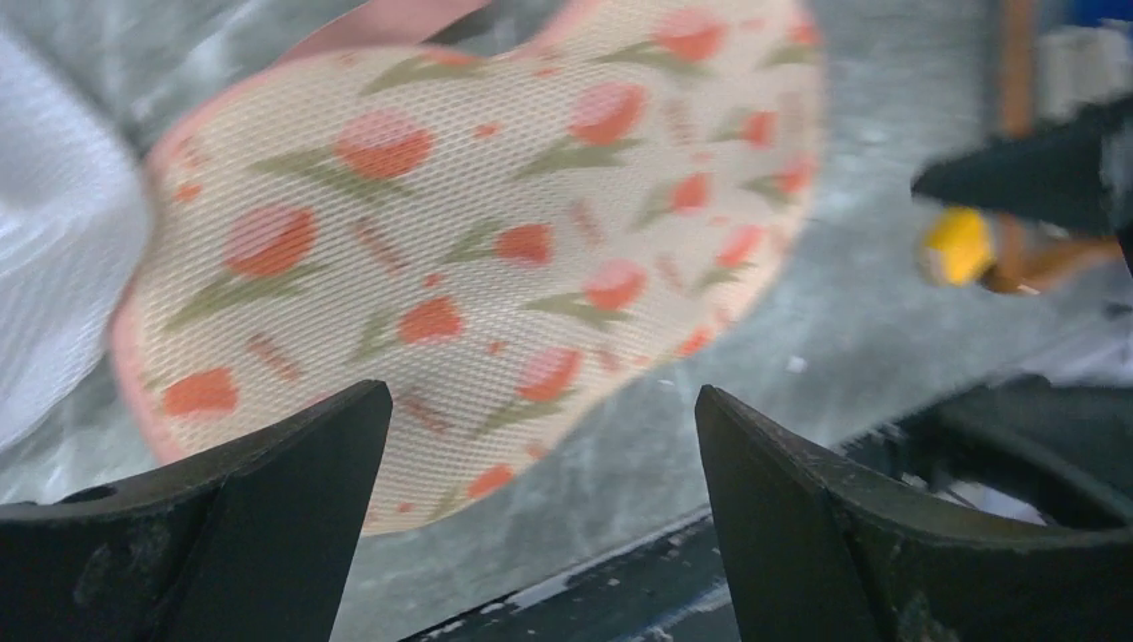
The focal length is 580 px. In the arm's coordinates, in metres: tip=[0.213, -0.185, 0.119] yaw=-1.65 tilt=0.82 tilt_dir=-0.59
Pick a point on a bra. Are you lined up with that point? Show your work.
Bra: at (481, 230)
Going straight down, the gripper lands at: (457, 336)
Gap right in the picture ≈ 0.008 m
Gap up in the picture ≈ 0.039 m
Picture right, in the arm's axes = (cos(yaw), sin(yaw)) = (cos(-1.65), sin(-1.65)) = (-0.079, -0.997)
Picture up, in the arm's axes = (-sin(yaw), cos(yaw)) = (0.997, -0.079)
Move = gap right · picture right + gap up · picture up = 0.008 · (-0.079, -0.997) + 0.039 · (0.997, -0.079) = (0.038, -0.011) m
Target = tip + move = (0.213, -0.185) + (0.038, -0.011) = (0.251, -0.196) m
Distance to move = √(0.038² + (-0.011)²) = 0.040 m
Lined up (within 0.02 m)? 0.040 ≥ 0.02, so no
